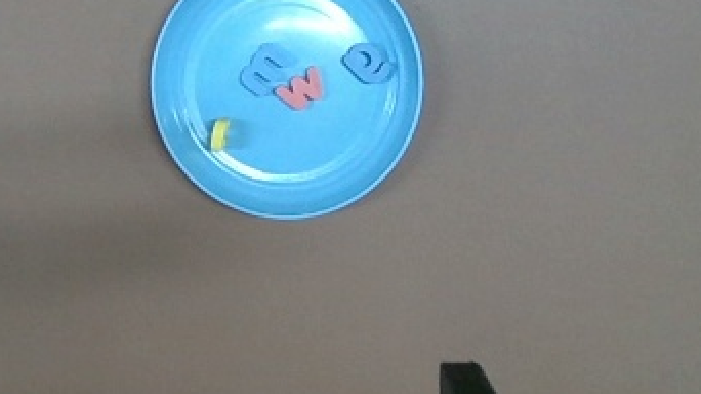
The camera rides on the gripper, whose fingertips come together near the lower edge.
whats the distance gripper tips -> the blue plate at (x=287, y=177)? That's about 43.9 centimetres.
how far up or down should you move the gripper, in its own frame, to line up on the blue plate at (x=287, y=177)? It's 5.9 centimetres down in the gripper's frame.
